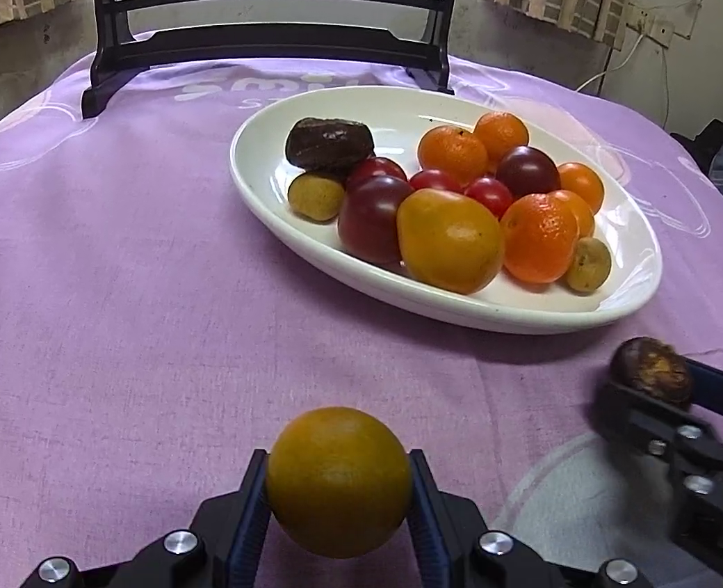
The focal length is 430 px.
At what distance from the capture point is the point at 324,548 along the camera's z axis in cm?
9.1

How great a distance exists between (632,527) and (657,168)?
43.7cm

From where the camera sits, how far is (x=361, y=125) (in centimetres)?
19.8

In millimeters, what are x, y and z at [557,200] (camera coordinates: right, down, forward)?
(96, -48, 191)

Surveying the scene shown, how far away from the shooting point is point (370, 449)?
9.7 cm

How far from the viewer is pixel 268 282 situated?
187 mm

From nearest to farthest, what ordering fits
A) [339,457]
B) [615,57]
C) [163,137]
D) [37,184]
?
[339,457] → [37,184] → [163,137] → [615,57]

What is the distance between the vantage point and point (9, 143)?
26.4cm

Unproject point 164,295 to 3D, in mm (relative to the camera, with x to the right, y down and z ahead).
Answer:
(-86, -1, 173)

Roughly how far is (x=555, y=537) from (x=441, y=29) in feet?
1.45

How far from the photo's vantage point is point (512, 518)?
126 mm

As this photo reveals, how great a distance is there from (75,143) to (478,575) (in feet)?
1.19

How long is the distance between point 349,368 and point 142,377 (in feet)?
0.26

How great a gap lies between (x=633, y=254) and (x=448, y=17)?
309mm

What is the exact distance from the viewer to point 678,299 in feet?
0.78

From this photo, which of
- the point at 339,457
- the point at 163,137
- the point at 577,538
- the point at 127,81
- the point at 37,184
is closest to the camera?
the point at 339,457

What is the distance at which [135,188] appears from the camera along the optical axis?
22.7 centimetres

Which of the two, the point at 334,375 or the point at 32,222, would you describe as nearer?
the point at 334,375

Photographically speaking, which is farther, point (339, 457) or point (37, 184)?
point (37, 184)

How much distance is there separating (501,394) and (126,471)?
143 millimetres

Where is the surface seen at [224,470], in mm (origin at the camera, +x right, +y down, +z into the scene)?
(-44, 56, 125)

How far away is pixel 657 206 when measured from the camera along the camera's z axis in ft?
1.08

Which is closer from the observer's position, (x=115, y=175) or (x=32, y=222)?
(x=32, y=222)
